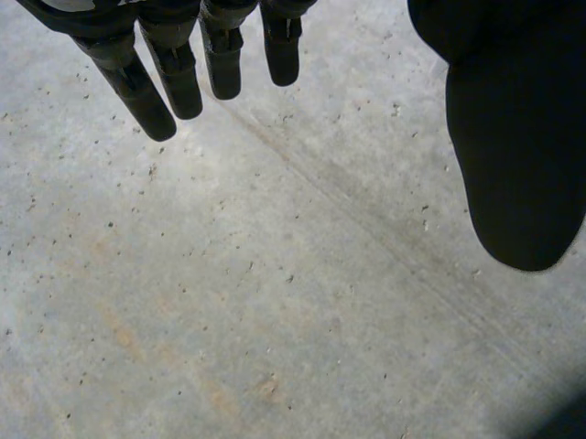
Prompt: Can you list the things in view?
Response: Black robot fingers, a rounded black shape, a pitted grey concrete surface

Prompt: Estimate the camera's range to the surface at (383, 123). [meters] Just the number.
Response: 0.576

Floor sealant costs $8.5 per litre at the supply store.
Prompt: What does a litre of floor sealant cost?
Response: A litre of floor sealant costs $8.5.

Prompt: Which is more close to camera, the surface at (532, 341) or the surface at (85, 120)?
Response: surface at (532, 341)

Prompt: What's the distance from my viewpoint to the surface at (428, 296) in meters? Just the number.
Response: 0.475

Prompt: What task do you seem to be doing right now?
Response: No clear task; nothing is being handled

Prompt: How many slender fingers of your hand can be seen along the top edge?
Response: Four

